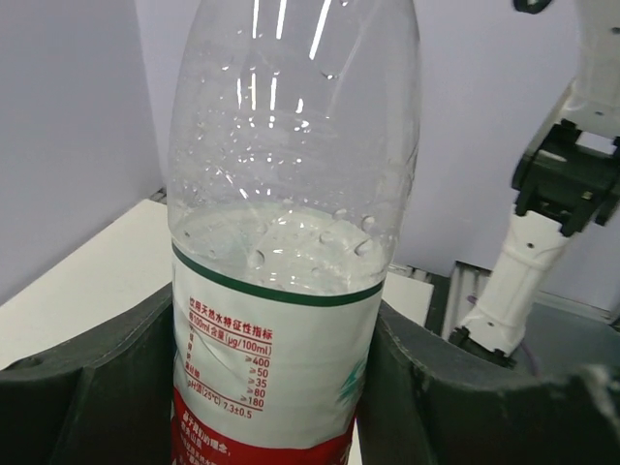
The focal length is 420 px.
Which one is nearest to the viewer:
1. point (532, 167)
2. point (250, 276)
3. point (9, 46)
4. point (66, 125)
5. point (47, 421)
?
point (47, 421)

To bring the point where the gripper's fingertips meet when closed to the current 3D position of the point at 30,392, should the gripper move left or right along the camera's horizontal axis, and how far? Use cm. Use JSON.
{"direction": "left", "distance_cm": 2.1}

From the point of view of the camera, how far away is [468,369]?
73 mm

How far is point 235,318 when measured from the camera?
0.078m

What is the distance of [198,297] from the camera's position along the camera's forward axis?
0.269ft

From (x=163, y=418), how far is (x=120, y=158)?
0.909m

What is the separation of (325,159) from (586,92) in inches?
14.47

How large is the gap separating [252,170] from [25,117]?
0.766 metres

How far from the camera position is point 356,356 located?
0.092 meters

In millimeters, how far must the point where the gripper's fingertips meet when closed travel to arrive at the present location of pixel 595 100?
346

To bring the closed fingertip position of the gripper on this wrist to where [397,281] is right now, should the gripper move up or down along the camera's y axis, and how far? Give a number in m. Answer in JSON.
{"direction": "down", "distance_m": 0.079}

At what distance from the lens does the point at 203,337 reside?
0.271 ft

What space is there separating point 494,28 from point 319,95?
0.690 meters

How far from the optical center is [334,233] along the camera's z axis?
8.2 centimetres

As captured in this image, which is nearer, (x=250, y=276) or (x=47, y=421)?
(x=47, y=421)

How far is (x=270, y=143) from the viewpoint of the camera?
0.079 m

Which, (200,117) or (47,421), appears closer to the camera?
(47,421)

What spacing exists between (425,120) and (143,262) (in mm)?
603

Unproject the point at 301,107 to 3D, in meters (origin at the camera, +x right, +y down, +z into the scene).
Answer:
(-0.002, -0.023, 0.078)

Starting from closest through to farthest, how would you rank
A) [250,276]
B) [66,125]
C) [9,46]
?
[250,276]
[9,46]
[66,125]

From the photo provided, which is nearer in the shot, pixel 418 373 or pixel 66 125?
pixel 418 373

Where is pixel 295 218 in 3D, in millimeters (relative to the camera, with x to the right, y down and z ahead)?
(-3, -3, 80)

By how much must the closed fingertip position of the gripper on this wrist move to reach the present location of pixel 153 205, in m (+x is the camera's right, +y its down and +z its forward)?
(-0.364, -0.083, 0.841)

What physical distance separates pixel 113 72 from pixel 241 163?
2.911 ft

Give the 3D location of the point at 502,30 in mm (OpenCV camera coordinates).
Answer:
(287, -302, 644)

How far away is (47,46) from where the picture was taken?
0.669 metres

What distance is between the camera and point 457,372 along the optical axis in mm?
70
